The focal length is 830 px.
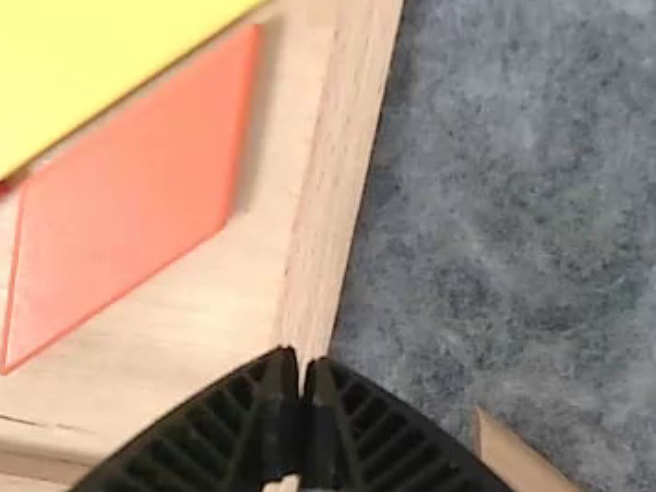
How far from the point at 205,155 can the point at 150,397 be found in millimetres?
49

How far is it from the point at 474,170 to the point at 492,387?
4.4cm

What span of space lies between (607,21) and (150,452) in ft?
0.359

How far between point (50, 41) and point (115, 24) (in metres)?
0.011

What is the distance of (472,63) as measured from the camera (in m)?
0.152

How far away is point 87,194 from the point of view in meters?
0.149

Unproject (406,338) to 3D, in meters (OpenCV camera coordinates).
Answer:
(0.015, 0.018, 0.161)

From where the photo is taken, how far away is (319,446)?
0.401 ft

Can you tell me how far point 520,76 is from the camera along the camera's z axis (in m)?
0.152

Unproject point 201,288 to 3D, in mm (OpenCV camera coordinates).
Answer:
(-24, 8, 158)

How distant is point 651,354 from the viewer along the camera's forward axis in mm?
163

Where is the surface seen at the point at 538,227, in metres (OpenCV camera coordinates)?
(0.040, -0.004, 0.158)

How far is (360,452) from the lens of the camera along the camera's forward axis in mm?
112

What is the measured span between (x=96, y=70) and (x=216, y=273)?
0.042m

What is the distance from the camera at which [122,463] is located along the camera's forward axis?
10.2 cm

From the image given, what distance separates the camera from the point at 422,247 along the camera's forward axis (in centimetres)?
15.8

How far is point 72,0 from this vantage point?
0.144 metres
